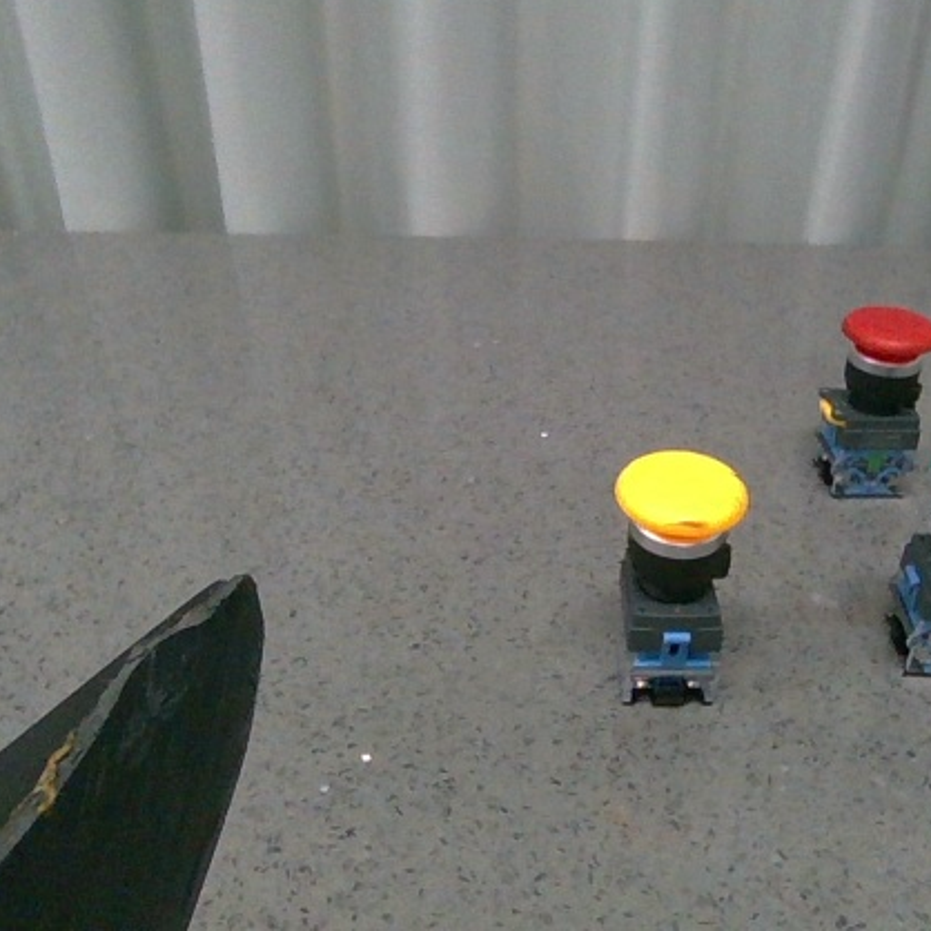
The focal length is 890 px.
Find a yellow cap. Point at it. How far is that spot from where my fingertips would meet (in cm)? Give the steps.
Where the fingertips would meet: pixel (609, 597), depth ≈ 10.2 cm
Yellow cap: pixel (678, 495), depth ≈ 25.4 cm
Ahead = object depth - fingertip depth = 25.4 - 10.2 = 15.2 cm
Right of the fingertips ≈ 3.3 cm
Down from the fingertips ≈ 0.3 cm
Straight-line distance = sqrt(ahead^2 + right^2 + down^2) = sqrt(15.2^2 + 3.3^2 + 0.3^2) = 15.6 cm
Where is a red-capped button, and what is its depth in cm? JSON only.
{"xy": [892, 335], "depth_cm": 34.8}
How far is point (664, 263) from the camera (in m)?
0.630
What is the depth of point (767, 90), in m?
0.622
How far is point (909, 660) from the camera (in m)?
0.290
